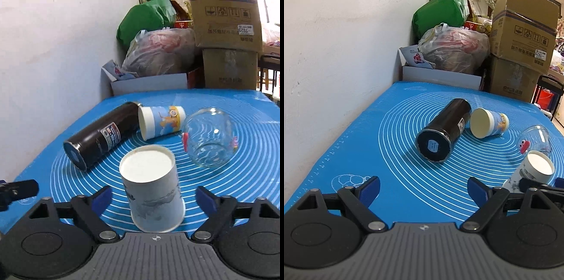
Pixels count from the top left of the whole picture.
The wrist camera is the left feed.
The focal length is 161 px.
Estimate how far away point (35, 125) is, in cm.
36.4
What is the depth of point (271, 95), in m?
0.602
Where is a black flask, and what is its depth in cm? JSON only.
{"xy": [101, 135], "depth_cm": 26.9}
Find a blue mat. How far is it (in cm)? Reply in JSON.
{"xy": [265, 150], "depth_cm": 24.1}
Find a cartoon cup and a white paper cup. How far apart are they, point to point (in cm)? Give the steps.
Cartoon cup: pixel (161, 123), depth ≈ 29.5 cm
White paper cup: pixel (153, 187), depth ≈ 12.7 cm
Offset across the image ≈ 8.2 cm
Depth offset = 29.5 − 12.7 = 16.8 cm
Distance = √(offset across the image² + depth offset²) = √(8.2² + 16.8²) = 18.7 cm
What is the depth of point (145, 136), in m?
0.304
